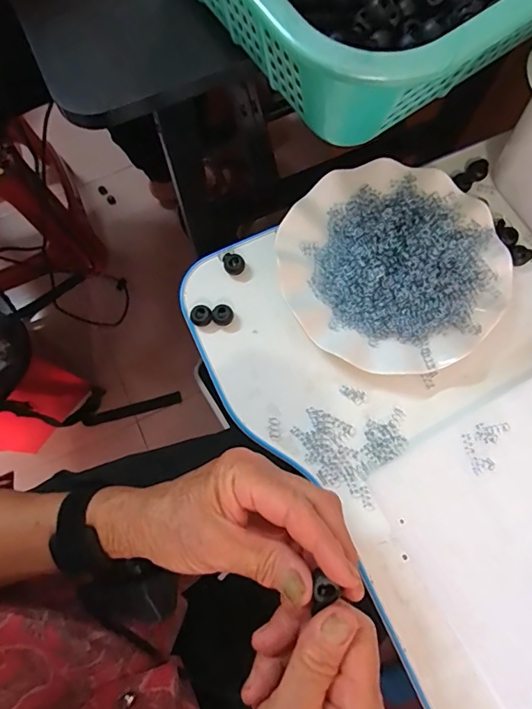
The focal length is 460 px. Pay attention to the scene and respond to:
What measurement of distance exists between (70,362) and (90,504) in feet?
2.94

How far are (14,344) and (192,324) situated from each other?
438 millimetres

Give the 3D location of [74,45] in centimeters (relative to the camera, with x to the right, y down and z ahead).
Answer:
(-14.2, -22.8, 34.3)

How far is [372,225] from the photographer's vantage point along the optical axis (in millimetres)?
383

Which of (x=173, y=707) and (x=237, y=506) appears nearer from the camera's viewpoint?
(x=237, y=506)

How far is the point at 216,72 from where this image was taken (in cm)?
33.6

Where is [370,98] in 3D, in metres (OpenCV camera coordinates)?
(0.062, -0.151, 0.274)

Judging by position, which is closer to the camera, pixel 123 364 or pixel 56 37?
pixel 56 37

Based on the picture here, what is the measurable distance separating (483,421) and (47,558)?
328 mm

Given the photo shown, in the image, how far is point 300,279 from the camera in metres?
0.38

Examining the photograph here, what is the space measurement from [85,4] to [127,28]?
3.4 cm

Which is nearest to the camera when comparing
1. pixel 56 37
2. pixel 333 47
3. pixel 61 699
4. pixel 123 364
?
pixel 333 47

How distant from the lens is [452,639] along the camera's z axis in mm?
337

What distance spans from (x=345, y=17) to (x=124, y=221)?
3.114 ft

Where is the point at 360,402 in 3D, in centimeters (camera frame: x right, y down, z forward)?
(7.6, 3.9, 37.4)

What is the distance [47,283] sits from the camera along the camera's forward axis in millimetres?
1100

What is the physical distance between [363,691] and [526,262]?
1.148ft

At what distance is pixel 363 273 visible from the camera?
0.37 meters

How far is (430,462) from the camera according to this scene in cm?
35.9

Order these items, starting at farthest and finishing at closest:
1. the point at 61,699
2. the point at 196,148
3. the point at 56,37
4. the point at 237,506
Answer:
the point at 196,148
the point at 56,37
the point at 61,699
the point at 237,506

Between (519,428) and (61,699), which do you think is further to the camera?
(519,428)

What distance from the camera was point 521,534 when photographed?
34.5cm

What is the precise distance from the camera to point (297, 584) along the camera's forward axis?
237mm
